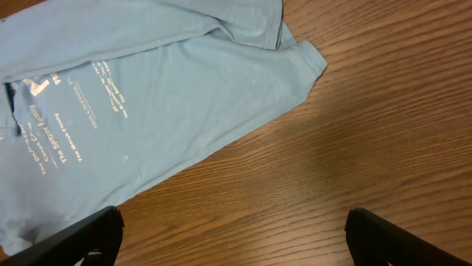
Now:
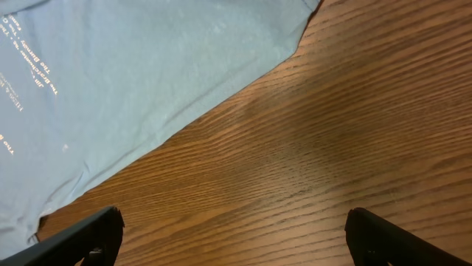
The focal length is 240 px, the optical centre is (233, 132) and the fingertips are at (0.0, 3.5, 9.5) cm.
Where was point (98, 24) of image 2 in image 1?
[169, 72]
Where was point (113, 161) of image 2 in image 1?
[163, 170]
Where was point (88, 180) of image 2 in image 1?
[139, 185]
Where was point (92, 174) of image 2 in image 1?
[144, 180]
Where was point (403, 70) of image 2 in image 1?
[378, 116]
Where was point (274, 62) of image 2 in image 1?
[291, 106]
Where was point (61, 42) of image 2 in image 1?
[138, 81]
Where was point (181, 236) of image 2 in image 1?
[211, 234]
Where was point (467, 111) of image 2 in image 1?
[420, 145]
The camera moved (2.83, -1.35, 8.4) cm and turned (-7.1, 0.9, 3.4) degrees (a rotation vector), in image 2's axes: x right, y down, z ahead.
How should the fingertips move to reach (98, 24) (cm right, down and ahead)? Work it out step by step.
In image 1: (169, 72)
Lens distortion: small
With the camera's turn undone = (169, 72) rotated by (7.1, -0.9, -3.4) degrees = (158, 43)
Shift in x = 158 - 98 = 60 px
Pixels from centre = 158 - 233 = -75 px
Depth = (focal length * move right - pixels from centre * move ahead) / shift = (240 * 2.83 - (-75) * 8.4) / 60 = (679.2 - (-630)) / 60 = 1309.2 / 60 = 21.8 cm
Right of the camera ≈ -12.4 cm
Down from the camera ≈ -9.9 cm
Offset = (right, down, depth) - fingertips = (-12.4, -9.9, 21.8) - (0.0, 3.5, 9.5) = (-12.4, -13.4, 12.3) cm
Between the fingers? no
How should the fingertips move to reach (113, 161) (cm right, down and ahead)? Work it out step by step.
In image 1: (163, 170)
Lens distortion: small
With the camera's turn undone = (163, 170) rotated by (7.1, -0.9, -3.4) degrees = (161, 144)
Shift in x = 161 - 113 = 48 px
Pixels from centre = 161 - 233 = -72 px
Depth = (focal length * move right - pixels from centre * move ahead) / shift = (240 * 2.83 - (-72) * 8.4) / 48 = (679.2 - (-604.8)) / 48 = 1284 / 48 = 26.8 cm
Right of the camera ≈ -13.6 cm
Down from the camera ≈ 3.3 cm
Offset = (right, down, depth) - fingertips = (-13.6, 3.3, 26.8) - (0.0, 3.5, 9.5) = (-13.6, -0.2, 17.3) cm
Between the fingers? no
